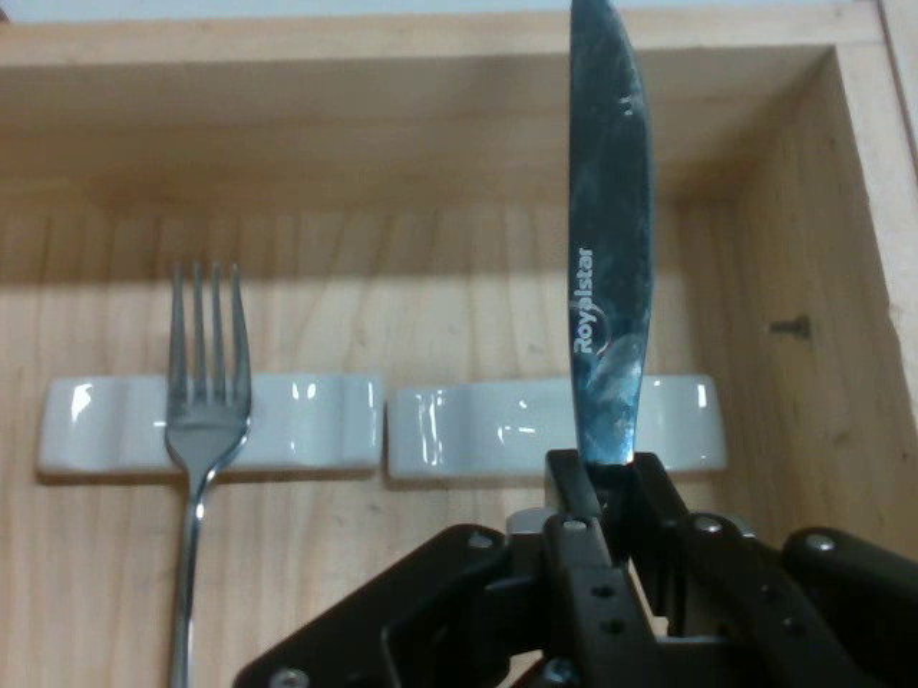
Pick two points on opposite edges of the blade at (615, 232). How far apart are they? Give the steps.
Actual size ≈ 1.6 cm
Endpoints: (570, 232), (650, 232)
Size in pixels = 650 − 570 = 80 px
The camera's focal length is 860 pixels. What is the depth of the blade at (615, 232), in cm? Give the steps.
Depth = focal length × actual size / size in pixels = 860 × 1.6 / 80 = 17.2 cm
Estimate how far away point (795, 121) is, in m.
0.283
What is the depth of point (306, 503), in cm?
30.0
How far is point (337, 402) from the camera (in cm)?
30.1
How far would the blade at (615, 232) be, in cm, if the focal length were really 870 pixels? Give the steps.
Depth = focal length × actual size / size in pixels = 870 × 1.6 / 80 = 17.4 cm
